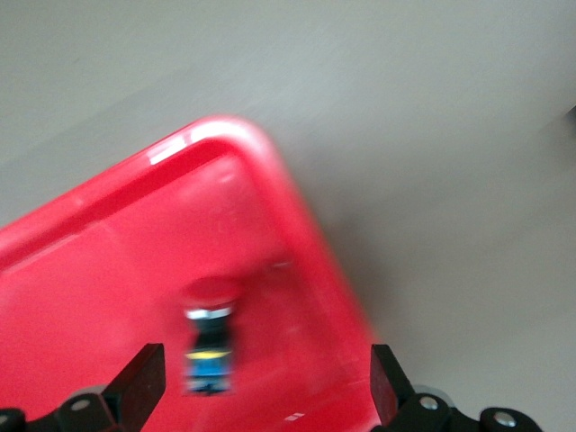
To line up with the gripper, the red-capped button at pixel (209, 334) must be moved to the right in this image.
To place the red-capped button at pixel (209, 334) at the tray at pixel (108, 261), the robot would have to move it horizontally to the left in the image.
